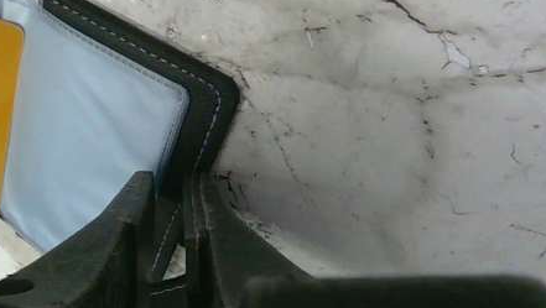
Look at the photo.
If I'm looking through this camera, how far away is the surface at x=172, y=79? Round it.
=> 13 centimetres.
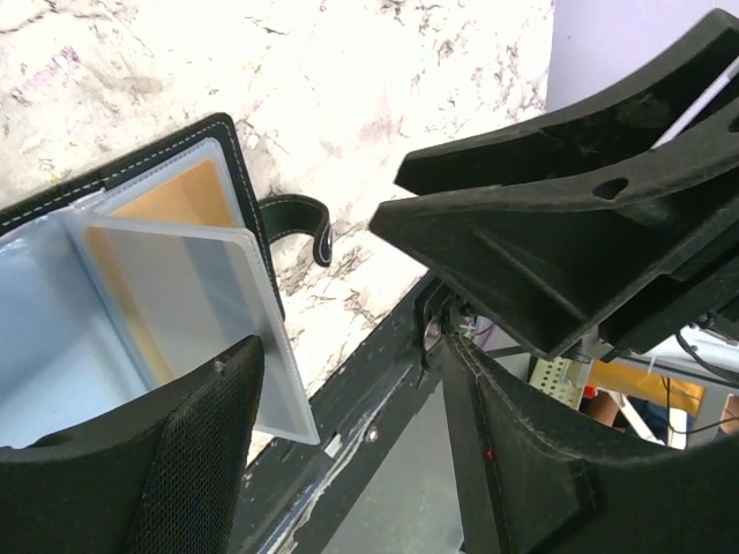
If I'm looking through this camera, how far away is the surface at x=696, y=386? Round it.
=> 74 centimetres.
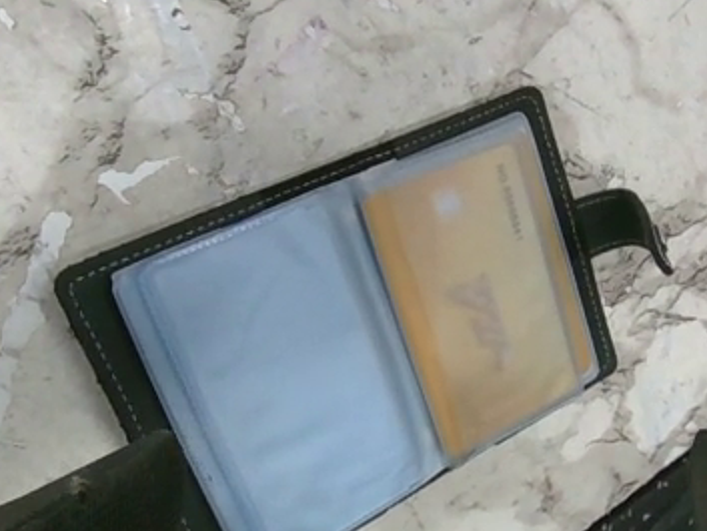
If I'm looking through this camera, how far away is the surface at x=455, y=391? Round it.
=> 27 centimetres.
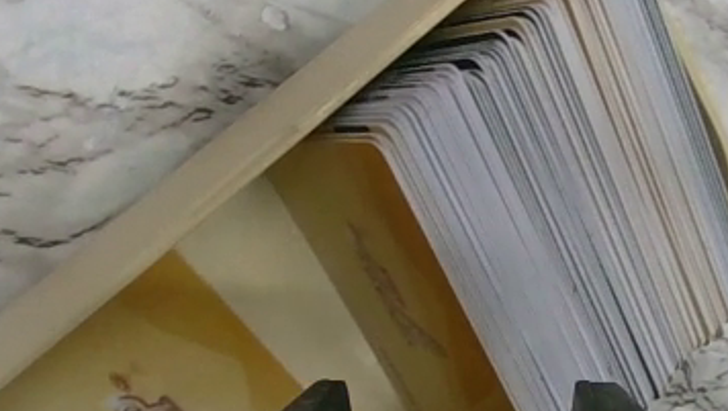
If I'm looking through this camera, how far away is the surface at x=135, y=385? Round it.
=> 20 centimetres.
